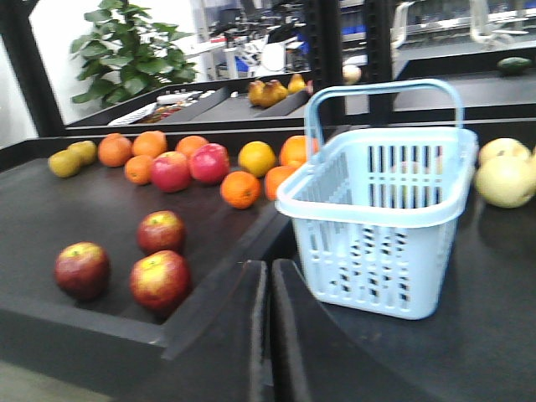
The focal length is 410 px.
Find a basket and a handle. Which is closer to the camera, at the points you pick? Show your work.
Basket: pixel (382, 217), depth ≈ 40.5 cm
Handle: pixel (313, 130), depth ≈ 55.6 cm
Depths: 40.5 < 55.6
Closer: basket
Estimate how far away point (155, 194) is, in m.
0.985
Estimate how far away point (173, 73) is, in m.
3.040
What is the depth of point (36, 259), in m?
0.771
